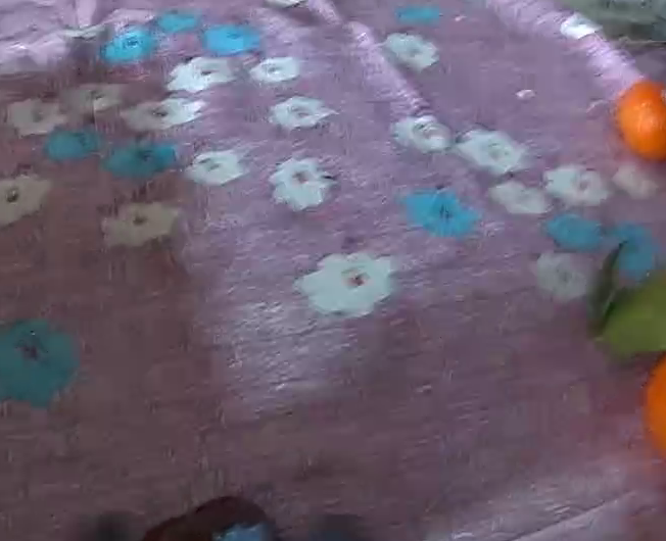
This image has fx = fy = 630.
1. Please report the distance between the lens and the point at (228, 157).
197 mm, roughly.
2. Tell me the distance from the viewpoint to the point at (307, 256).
About 174 mm from the camera.
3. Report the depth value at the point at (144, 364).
Its depth is about 143 mm.
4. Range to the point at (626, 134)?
Its depth is about 243 mm.
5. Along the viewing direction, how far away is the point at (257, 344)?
That's 152 mm.
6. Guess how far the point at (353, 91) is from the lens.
It's roughly 232 mm from the lens.
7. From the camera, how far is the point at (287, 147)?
That's 205 mm.
